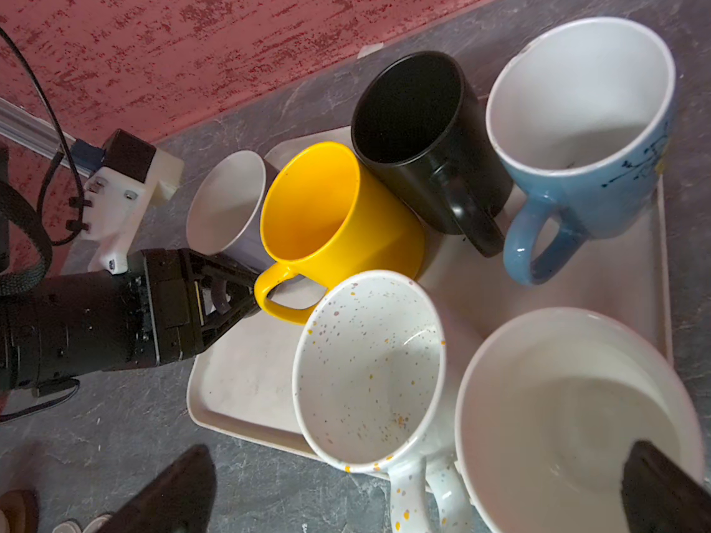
Input: Is the small white cup seen at [227, 204] positioned to the left or right of the gripper in this frame?
Output: left
Input: How much further along its pointing direction must the tool tip go to reach the level of the small white cup seen at [227, 204]? Give it in metres. Number only.
Output: 0.270
